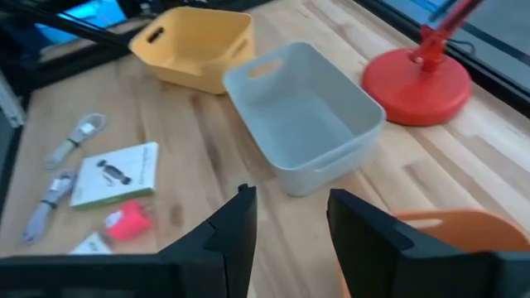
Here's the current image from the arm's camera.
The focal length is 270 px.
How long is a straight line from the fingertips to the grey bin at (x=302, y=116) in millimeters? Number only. 314
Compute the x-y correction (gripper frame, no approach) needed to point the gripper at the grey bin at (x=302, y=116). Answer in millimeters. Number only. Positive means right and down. 39, 41
